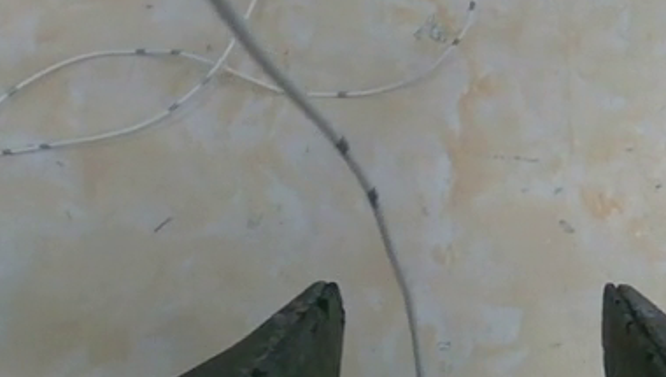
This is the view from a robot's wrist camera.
Q1. Checking: how far is the spot at pixel (304, 269) from my camera right now?
A1. 26.5 centimetres

Q2. How far away from the viewer does the spot at pixel (516, 41) sit?
A2. 27.6 centimetres

Q3. What's the camera's distance to the spot at pixel (663, 109)?
A3. 26.1 centimetres

